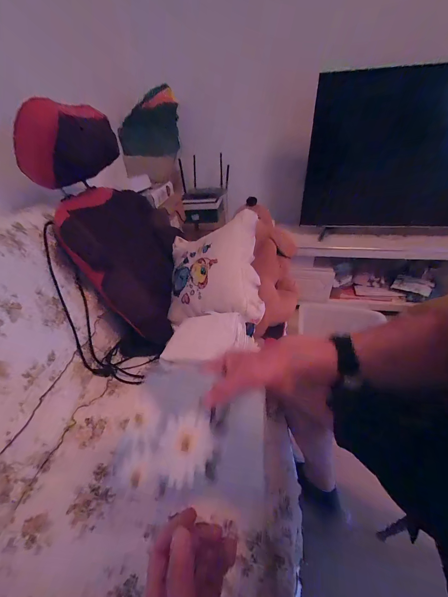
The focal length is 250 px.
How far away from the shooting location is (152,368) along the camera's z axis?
2.334 feet

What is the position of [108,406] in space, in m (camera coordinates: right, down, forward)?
(-0.294, 0.276, 0.634)

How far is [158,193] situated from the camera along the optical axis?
1.13 meters

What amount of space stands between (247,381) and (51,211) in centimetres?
69.5

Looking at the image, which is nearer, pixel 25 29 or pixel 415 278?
pixel 25 29

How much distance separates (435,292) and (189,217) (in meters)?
1.52

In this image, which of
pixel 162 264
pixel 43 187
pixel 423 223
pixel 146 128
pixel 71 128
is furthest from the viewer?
pixel 423 223

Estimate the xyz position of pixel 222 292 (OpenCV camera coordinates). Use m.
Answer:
(-0.003, -0.016, 0.716)

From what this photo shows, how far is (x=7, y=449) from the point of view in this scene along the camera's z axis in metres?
0.46

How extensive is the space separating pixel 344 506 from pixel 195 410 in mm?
633

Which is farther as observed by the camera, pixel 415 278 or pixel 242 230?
pixel 415 278

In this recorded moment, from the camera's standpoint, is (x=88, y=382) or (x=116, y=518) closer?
(x=116, y=518)

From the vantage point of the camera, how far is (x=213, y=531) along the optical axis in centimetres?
28.7

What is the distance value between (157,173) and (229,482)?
156.3cm

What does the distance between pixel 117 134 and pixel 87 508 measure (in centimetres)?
156.8

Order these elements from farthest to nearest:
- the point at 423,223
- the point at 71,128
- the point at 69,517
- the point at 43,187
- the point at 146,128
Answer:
the point at 423,223
the point at 146,128
the point at 43,187
the point at 71,128
the point at 69,517

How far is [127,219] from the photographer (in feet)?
2.74

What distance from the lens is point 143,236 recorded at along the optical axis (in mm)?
866

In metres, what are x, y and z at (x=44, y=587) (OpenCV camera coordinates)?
(-0.275, 0.443, 0.380)

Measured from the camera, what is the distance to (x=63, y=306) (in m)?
0.62

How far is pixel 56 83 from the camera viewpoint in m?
1.16

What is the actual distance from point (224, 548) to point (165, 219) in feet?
3.19

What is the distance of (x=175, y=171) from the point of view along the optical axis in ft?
4.92
